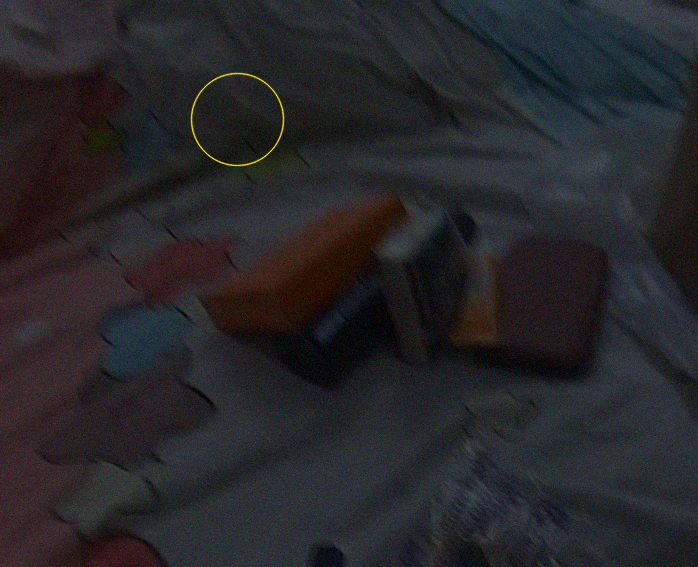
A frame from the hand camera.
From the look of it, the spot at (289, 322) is 10 in from the camera.
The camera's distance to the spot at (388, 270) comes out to 10 in.
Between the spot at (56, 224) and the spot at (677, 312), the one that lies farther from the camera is the spot at (56, 224).
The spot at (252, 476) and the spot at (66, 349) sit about 6 in from each other.
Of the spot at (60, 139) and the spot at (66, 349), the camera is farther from the spot at (60, 139).
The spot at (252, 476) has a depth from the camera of 9 in.
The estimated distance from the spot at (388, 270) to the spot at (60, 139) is 14 in.
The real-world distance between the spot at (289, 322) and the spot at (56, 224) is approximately 12 in.
